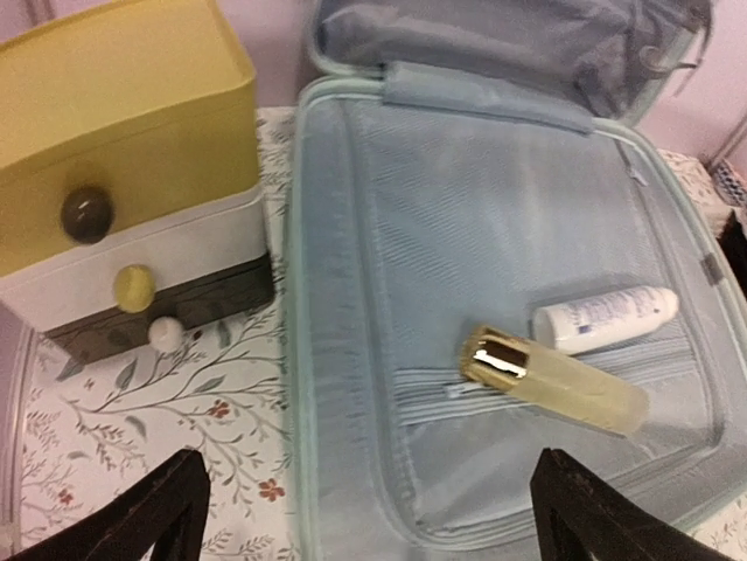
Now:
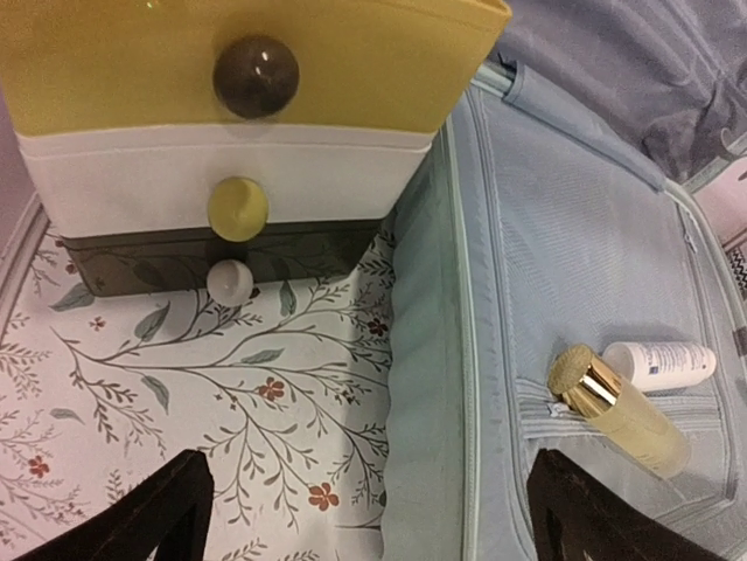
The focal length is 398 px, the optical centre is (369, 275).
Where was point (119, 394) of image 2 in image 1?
[112, 433]
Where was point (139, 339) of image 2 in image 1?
[119, 389]
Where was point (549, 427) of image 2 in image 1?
[445, 409]
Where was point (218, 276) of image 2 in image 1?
[155, 332]
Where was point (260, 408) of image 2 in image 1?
[213, 425]
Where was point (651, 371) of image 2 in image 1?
[581, 330]
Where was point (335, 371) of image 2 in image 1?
[269, 385]
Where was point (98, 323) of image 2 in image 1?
[89, 383]
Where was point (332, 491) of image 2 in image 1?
[277, 484]
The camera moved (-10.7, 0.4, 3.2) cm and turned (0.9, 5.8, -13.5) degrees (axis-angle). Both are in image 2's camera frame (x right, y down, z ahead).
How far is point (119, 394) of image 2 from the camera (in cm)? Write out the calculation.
In image 1: (112, 433)
Lens distortion: too large to triangulate
Depth ≈ 20.4 cm
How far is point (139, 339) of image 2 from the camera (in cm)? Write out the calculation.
In image 1: (119, 389)
Lens distortion: too large to triangulate
Depth ≈ 22.5 cm
